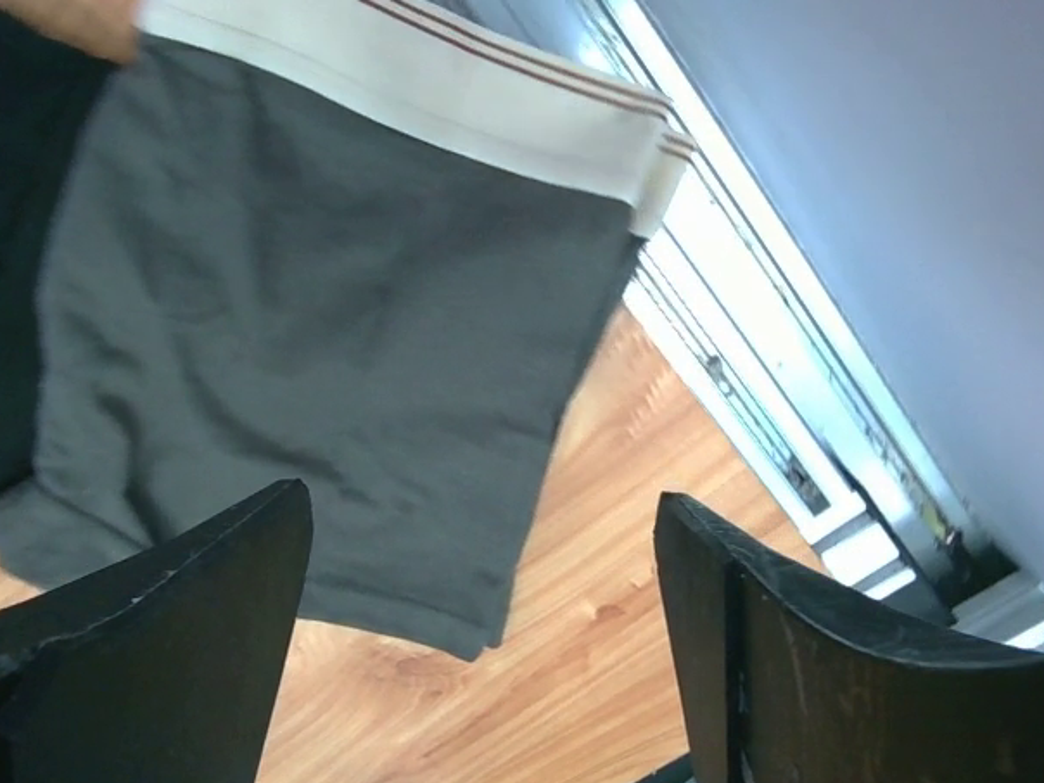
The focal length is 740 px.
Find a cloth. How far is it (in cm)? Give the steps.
Location: (367, 199)
Endpoints: (55, 225), (559, 421)
Size in pixels = sqrt((559 - 55)^2 + (421 - 225)^2) = 541 px
Real size ≈ 16.1 cm
Distance = focal length * real size / size in pixels = 740 * 16.1 / 541 = 22.0 cm
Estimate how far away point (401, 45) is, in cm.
20.5
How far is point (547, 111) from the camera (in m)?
0.211
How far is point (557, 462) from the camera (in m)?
0.272
